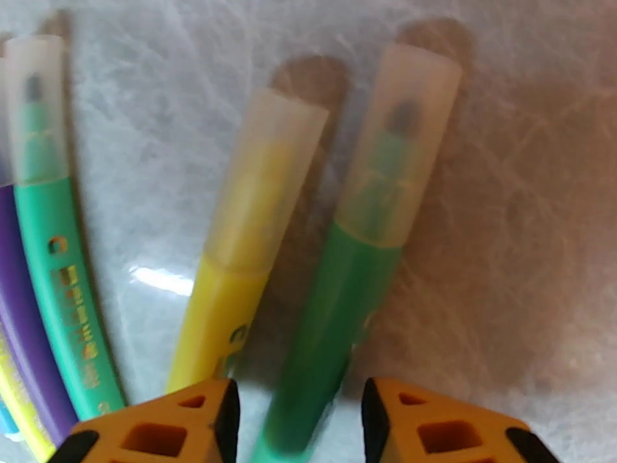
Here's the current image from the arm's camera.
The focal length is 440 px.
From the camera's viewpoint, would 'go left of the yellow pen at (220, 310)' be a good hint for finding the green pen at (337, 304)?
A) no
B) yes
A)
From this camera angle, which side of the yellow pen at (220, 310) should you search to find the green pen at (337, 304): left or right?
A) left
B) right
B)
